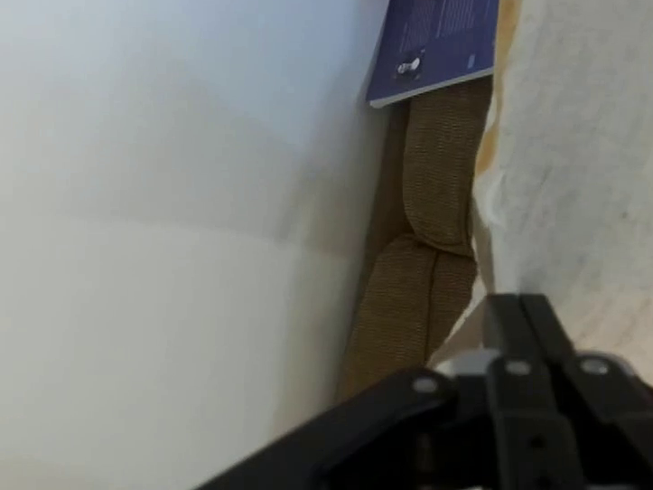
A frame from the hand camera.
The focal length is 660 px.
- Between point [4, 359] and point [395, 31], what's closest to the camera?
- Point [4, 359].
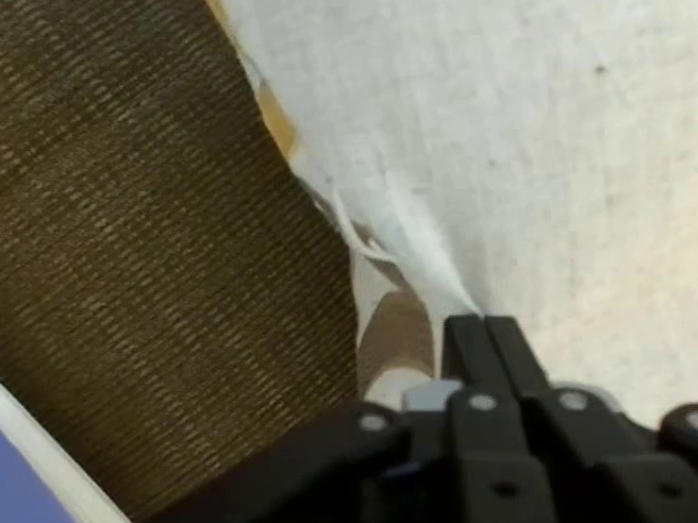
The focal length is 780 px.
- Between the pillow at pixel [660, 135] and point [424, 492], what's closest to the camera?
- Point [424, 492].
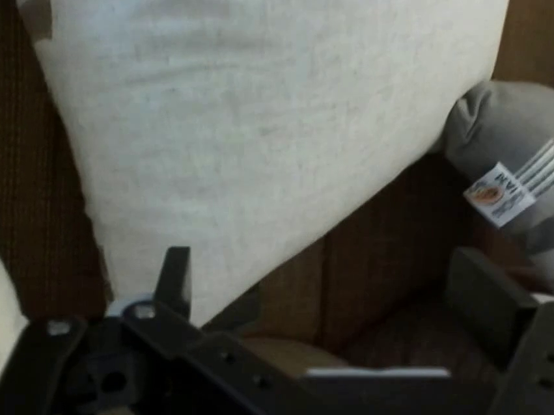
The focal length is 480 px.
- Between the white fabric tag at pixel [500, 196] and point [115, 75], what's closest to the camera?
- Point [115, 75].
